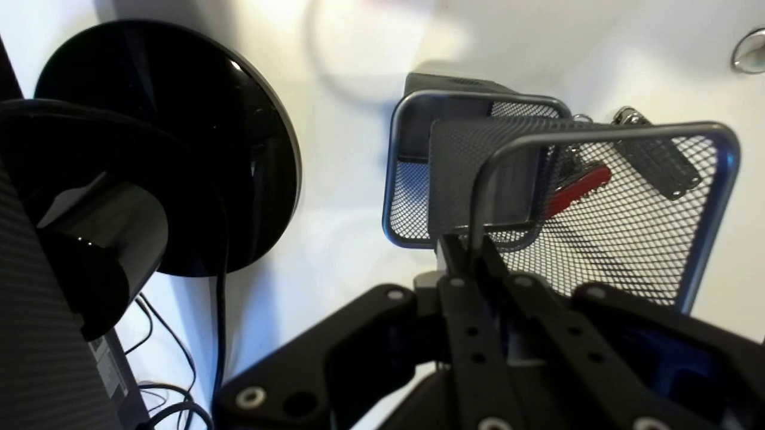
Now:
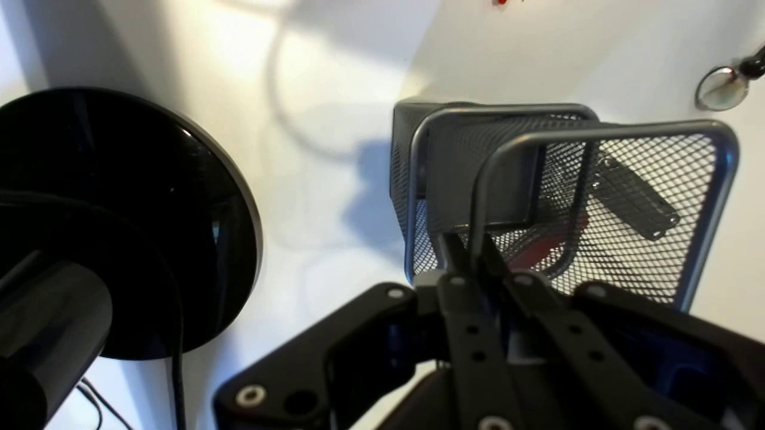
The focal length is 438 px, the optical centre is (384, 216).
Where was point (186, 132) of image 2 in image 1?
[237, 67]
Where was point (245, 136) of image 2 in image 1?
[291, 75]
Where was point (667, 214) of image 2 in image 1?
[689, 174]
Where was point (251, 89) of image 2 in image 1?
[299, 30]
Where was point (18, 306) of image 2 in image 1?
[103, 209]
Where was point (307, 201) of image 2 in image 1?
[344, 141]
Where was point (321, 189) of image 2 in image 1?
[358, 130]
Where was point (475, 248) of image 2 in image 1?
on the gripper
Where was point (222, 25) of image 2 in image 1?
out of view
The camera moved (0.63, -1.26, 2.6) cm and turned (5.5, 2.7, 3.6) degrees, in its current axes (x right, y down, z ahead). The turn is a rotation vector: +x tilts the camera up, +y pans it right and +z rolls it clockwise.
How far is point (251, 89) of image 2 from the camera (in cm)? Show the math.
In image 1: (299, 30)
Lens distortion: small
Without the rotation = (299, 30) rotated by (-5.5, -2.7, -3.6) degrees = (271, 82)
Shift in x = 271 - 251 = 20 px
Pixels from centre = 271 - 384 = -113 px
Depth = (focal length · move right - pixels from centre · move ahead) / shift = (438 · 0.63 - (-113) · 2.6) / 20 = (275.94 - (-293.8)) / 20 = 569.74 / 20 = 28.5 cm
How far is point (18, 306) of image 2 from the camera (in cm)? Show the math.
In image 1: (103, 209)
Lens distortion: small
Without the rotation = (103, 209) rotated by (-5.5, -2.7, -3.6) degrees = (73, 271)
Shift in x = 73 - 18 = 55 px
Pixels from centre = 73 - 384 = -311 px
Depth = (focal length · move right - pixels from centre · move ahead) / shift = (438 · 0.63 - (-311) · 2.6) / 55 = (275.94 - (-808.6)) / 55 = 1084.54 / 55 = 19.7 cm
